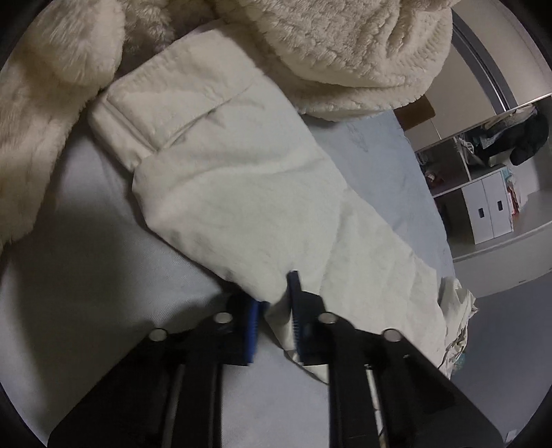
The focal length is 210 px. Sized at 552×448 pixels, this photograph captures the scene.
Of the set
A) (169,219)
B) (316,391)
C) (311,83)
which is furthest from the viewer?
(311,83)

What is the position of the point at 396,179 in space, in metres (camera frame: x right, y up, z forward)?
(0.307, 0.118, 0.469)

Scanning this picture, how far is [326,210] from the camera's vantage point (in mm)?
172

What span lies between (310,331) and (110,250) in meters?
0.104

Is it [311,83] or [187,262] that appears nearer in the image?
[187,262]

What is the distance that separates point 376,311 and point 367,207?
0.110m

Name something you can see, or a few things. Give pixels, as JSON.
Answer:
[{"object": "fluffy cream blanket", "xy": [328, 45]}]

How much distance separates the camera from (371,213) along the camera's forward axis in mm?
216

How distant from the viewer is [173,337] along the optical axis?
0.215 feet

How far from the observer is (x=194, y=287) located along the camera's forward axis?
10.9 centimetres

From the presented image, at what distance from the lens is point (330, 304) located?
0.496ft

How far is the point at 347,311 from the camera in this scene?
15.8 centimetres

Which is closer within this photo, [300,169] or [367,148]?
[300,169]

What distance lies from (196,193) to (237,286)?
60 millimetres

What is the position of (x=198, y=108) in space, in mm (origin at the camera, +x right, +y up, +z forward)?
(-45, 67, 102)

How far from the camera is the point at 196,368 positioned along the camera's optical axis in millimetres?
51

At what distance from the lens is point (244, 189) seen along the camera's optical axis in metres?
0.123
